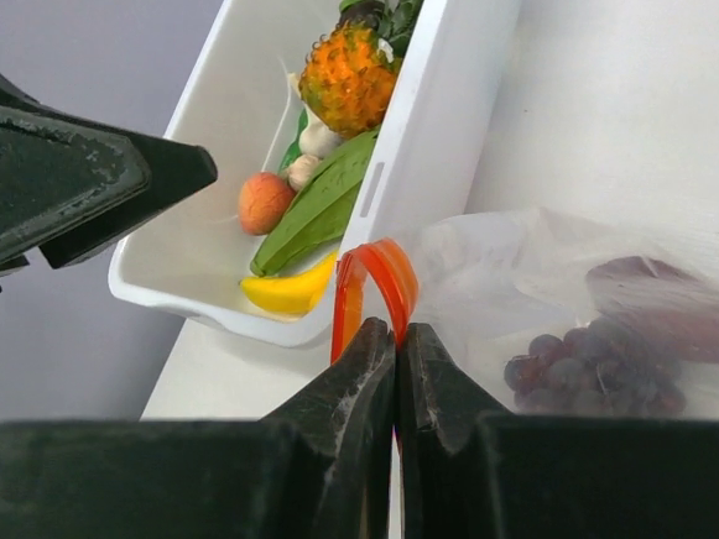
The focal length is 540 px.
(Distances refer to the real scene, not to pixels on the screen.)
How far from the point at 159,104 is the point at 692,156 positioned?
1.947 ft

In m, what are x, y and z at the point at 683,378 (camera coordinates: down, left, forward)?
(0.068, -0.201, 0.312)

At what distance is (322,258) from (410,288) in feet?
1.36

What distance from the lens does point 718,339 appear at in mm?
306

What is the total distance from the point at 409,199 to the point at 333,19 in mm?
389

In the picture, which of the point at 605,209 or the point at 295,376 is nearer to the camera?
the point at 605,209

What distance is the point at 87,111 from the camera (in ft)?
2.08

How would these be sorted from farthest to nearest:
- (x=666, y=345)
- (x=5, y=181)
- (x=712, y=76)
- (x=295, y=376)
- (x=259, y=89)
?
1. (x=259, y=89)
2. (x=295, y=376)
3. (x=712, y=76)
4. (x=666, y=345)
5. (x=5, y=181)

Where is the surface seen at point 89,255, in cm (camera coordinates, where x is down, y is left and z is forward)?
(-0.6, 10.6, 22.1)

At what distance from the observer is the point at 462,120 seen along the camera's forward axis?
42.2 cm

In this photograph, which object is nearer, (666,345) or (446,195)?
(666,345)

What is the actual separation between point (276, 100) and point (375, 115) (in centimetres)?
16.0

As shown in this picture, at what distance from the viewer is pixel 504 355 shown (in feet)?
1.15

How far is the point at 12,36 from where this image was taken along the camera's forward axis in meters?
0.58

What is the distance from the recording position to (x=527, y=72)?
474 millimetres

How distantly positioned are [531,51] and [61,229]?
451mm

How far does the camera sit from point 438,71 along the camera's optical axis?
14.52 inches

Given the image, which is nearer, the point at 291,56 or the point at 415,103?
the point at 415,103

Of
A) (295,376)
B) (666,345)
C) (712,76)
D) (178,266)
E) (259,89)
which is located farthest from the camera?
(259,89)

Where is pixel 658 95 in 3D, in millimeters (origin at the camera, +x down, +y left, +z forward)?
(-133, -229, 386)

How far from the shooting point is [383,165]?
1.118 feet

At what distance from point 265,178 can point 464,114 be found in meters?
0.23

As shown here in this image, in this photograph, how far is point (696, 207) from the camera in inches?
13.52
